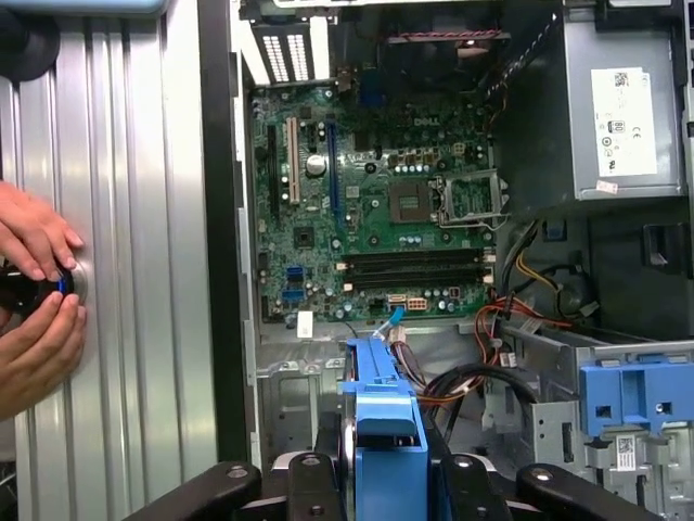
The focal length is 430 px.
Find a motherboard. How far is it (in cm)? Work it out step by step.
Location: (380, 200)
Edge pixels: (377, 103), (381, 317)
Apparent span = √((381 - 377)² + (317 - 103)²) = 214 px
True span ≈ 22.1 cm
Depth = focal length · true span / apparent span = 430 · 22.1 / 214 = 44.4 cm
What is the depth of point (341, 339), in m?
0.436
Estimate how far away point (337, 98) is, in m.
0.441
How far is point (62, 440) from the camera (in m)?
0.451
